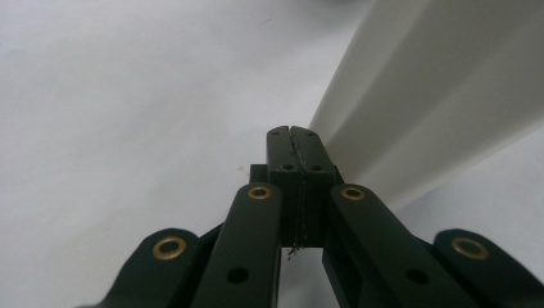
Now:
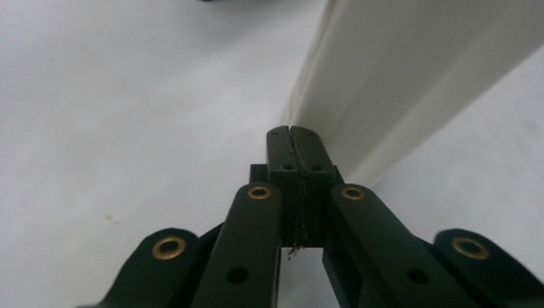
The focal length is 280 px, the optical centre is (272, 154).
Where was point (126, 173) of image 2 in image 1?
[255, 135]
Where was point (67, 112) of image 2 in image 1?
[203, 77]
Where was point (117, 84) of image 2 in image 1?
[242, 57]
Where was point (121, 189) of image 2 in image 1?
[251, 147]
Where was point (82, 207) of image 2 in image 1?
[220, 158]
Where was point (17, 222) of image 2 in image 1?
[170, 163]
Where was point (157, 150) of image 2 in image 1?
[280, 118]
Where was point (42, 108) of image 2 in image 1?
[183, 71]
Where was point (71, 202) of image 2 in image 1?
[211, 152]
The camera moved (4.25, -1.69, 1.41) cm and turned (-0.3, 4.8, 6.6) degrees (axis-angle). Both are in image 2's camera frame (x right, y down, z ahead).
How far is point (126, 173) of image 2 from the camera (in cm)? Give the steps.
Match in image 1: (255, 135)
Lens distortion: small
With the camera's turn undone = (255, 135) rotated by (0.3, -4.8, -6.6) degrees = (229, 137)
Disparity in x = 229 − 126 = 103 px
Pixels from centre = 229 − 272 = -43 px
Depth = (focal length × move right − pixels from centre × move ahead) / disparity = (280 × 4.25 − (-43) × 1.41) / 103 = (1190 − (-60.63)) / 103 = 1250.63 / 103 = 12.1 cm
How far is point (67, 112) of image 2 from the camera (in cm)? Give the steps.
Match in image 1: (203, 77)
Lens distortion: small
With the camera's turn undone = (203, 77) rotated by (0.3, -4.8, -6.6) degrees = (169, 83)
Disparity in x = 169 − 67 = 102 px
Pixels from centre = 169 − 272 = -103 px
Depth = (focal length × move right − pixels from centre × move ahead) / disparity = (280 × 4.25 − (-103) × 1.41) / 102 = (1190 − (-145.23)) / 102 = 1335.23 / 102 = 13.1 cm
